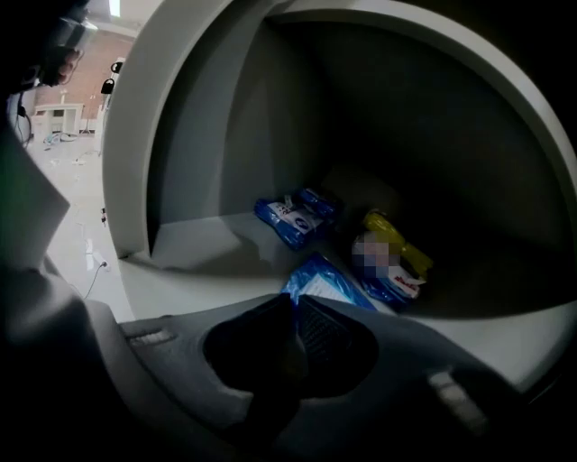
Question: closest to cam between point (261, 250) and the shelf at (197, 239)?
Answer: The shelf at (197, 239) is the nearer one.

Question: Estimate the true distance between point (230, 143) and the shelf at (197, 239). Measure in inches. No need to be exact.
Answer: Somewhere around 4 inches.

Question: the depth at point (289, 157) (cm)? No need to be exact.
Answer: 19 centimeters or so.

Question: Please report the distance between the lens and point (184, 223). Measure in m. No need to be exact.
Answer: 0.12 meters or so.

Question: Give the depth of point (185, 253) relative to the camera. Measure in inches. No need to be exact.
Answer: Point (185, 253) sits about 4 inches away.

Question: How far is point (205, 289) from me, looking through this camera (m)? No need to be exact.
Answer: Roughly 0.09 meters from the viewpoint.

